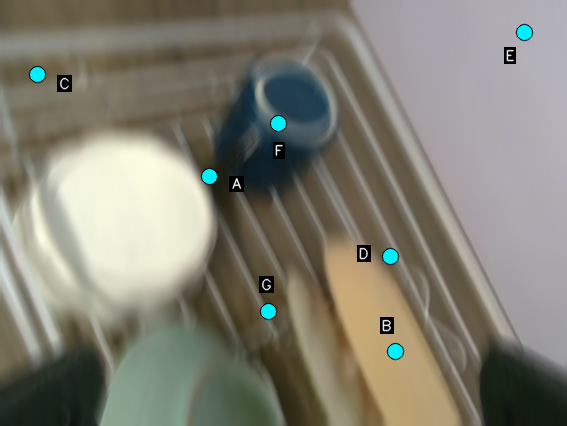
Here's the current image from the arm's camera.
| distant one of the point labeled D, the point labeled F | the point labeled D |
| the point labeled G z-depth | 0.359 m |
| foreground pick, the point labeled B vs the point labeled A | the point labeled B |
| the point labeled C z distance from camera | 0.333 m |
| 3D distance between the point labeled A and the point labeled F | 0.068 m |
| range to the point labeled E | 0.401 m |
